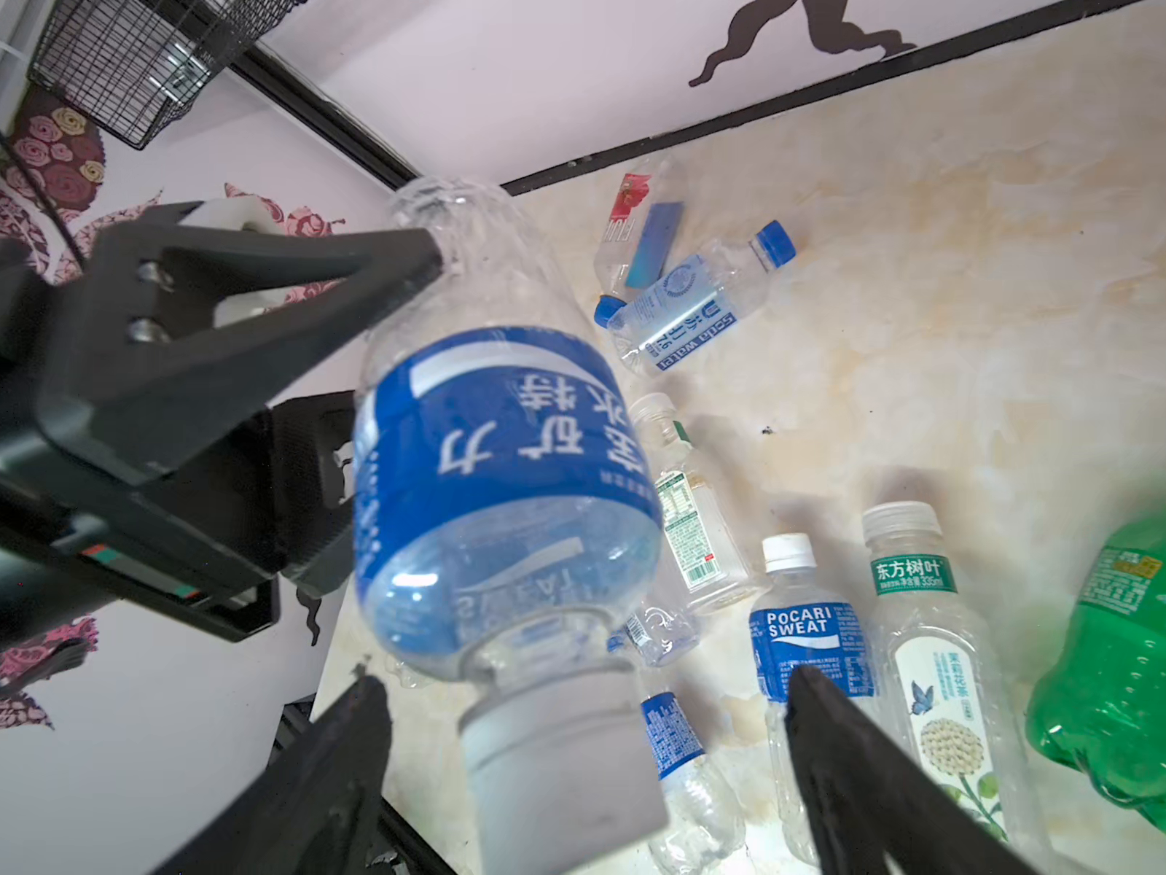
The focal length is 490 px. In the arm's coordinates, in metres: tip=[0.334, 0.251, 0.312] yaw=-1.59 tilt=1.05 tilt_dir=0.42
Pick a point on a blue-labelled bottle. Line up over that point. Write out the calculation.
Blue-labelled bottle: at (807, 630)
Where the gripper would land: (579, 695)
Error right in the image ≈ -0.011 m (as if seen from straight overhead; perspective puts the point's pixel right of the landing spot)
Error up in the image ≈ 0.019 m
Image right, in the arm's axes = (cos(yaw), sin(yaw)) = (cos(-1.59), sin(-1.59)) = (-0.019, -1.000)
Image up, in the arm's axes = (-sin(yaw), cos(yaw)) = (1.000, -0.019)
Move = error right × image right + error up × image up = -0.011 × (-0.019, -1.000) + 0.019 × (1.000, -0.019) = (0.019, 0.011) m
New position = tip + move = (0.334, 0.251) + (0.019, 0.011) = (0.353, 0.262) m
Distance to move = √(0.019² + 0.011²) = 0.022 m
Lined up to begin with (within 0.02 m)? 0.022 ≥ 0.02, so no
